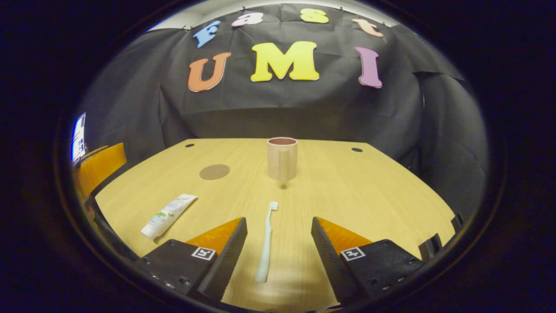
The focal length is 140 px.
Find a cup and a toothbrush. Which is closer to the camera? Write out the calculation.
Cup: at (280, 146), depth ≈ 29.7 cm
Toothbrush: at (265, 255), depth ≈ 14.5 cm
Depths: 14.5 < 29.7
Closer to the camera: toothbrush
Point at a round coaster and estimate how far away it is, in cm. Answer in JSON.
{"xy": [213, 172], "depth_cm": 37.0}
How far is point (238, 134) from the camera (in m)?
0.718
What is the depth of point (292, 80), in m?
0.577
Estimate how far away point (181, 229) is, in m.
0.168
